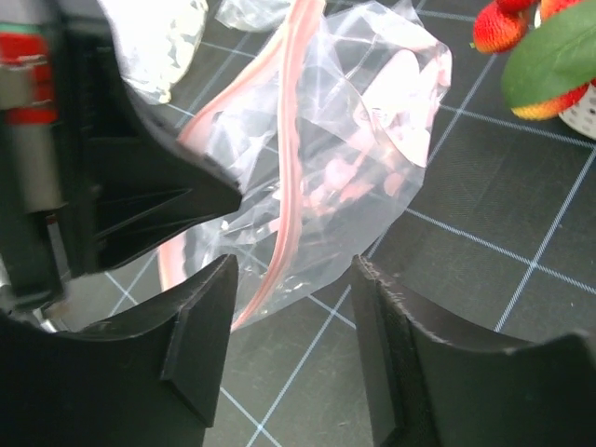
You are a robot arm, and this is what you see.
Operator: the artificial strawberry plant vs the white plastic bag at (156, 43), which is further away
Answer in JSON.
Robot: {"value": "white plastic bag"}
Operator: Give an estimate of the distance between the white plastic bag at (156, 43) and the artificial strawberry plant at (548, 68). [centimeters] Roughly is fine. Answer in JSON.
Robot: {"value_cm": 47}
